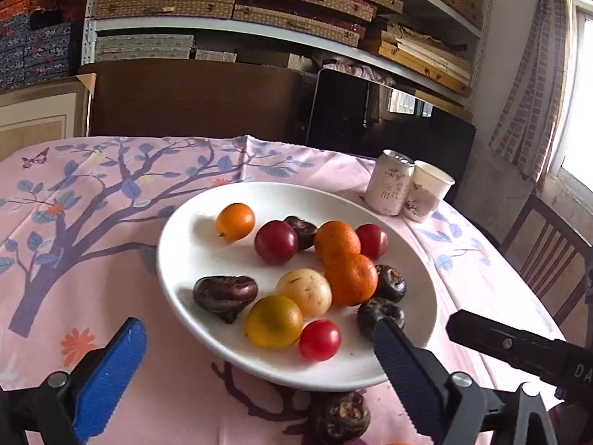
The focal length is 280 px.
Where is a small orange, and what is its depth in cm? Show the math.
Position in the image: (350, 275)
Endpoints: (344, 253), (360, 303)
Apparent size = √((360 - 344)² + (303 - 253)²) = 52 px
Physical size ≈ 4.3 cm
Distance = focal length × physical size / apparent size = 280 × 4.3 / 52 = 23.2 cm
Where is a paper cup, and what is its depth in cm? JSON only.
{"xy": [429, 185], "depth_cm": 36.4}
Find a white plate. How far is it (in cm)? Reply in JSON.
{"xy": [192, 252], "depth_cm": 24.7}
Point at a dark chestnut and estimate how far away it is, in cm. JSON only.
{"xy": [337, 416], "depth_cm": 14.1}
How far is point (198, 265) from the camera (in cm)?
24.0
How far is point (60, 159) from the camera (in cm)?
37.4
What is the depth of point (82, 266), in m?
0.220
